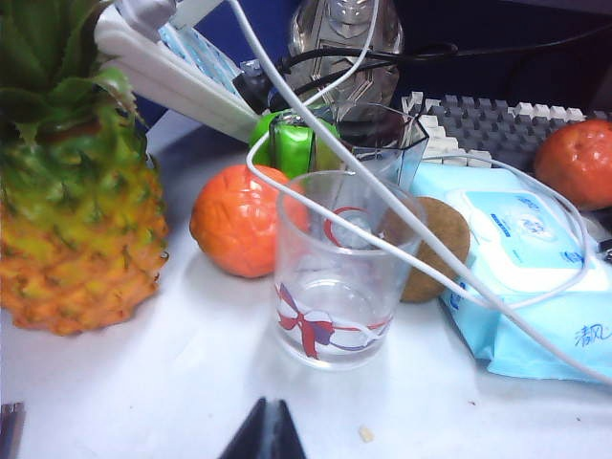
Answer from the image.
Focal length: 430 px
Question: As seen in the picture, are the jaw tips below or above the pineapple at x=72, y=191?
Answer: below

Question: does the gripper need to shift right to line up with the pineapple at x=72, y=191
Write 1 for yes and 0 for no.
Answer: 0

